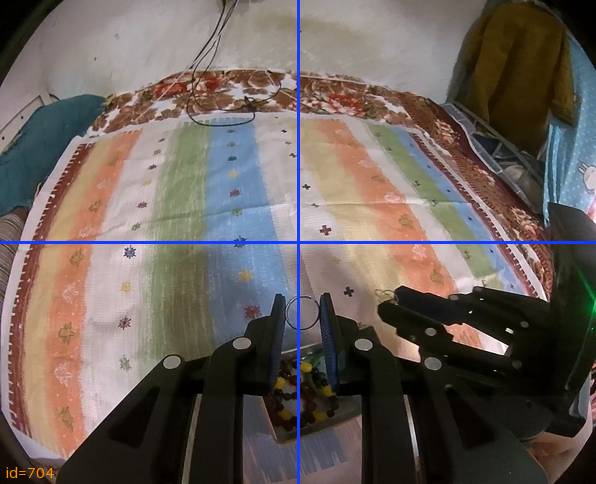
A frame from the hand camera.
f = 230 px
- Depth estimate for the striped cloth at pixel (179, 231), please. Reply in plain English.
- Roughly 33.9cm.
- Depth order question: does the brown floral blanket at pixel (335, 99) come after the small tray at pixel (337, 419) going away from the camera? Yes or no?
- Yes.
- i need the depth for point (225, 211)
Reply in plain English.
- The depth is 38.1cm.
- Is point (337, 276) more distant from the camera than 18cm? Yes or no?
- Yes.
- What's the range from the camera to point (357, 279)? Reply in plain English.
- It's roughly 34.7cm from the lens.
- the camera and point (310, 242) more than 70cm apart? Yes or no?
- No.
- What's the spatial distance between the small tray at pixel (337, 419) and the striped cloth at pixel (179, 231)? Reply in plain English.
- approx 35.4cm
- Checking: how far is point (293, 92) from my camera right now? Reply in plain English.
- It's about 71.5cm away.
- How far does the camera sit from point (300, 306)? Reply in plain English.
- Estimated at 30.9cm.
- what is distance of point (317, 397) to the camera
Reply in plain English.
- About 22.7cm.
